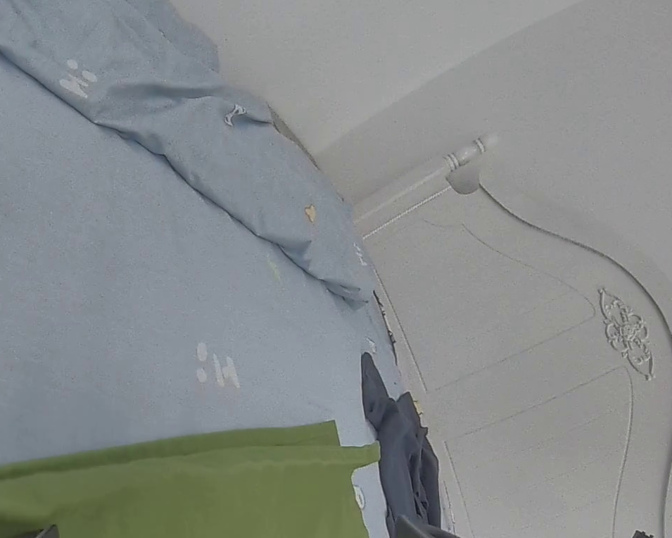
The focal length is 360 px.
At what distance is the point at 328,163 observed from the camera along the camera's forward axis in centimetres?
161.3

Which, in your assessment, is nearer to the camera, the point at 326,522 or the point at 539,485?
the point at 326,522

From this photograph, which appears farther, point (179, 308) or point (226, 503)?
point (179, 308)

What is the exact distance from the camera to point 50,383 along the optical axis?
12.3cm

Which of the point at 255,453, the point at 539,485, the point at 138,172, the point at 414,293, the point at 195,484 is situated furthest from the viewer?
the point at 414,293

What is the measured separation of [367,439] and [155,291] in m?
0.364

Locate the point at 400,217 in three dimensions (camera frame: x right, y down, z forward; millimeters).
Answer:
(208, -163, 1214)

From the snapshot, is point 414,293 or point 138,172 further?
point 414,293

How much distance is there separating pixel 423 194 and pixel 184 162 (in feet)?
3.167

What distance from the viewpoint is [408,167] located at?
1.360 meters

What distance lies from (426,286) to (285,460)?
2.886 feet

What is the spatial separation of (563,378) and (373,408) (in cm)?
56.1

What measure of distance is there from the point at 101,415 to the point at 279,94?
4.842 ft

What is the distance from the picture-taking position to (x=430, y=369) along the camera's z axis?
0.946 m

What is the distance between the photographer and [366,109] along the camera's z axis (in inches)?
63.07

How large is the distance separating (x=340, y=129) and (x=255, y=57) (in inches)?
19.72

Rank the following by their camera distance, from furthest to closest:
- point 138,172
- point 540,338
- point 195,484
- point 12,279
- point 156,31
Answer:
point 540,338, point 156,31, point 138,172, point 195,484, point 12,279

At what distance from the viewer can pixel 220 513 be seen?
0.166 metres

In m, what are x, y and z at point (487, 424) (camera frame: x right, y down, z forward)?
(0.375, 0.347, 0.820)

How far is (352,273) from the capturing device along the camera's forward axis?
0.690 meters

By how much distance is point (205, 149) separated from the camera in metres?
0.386

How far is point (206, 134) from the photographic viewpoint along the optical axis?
0.391 meters

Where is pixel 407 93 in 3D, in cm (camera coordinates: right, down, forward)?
(33.0, -75.3, 158.8)
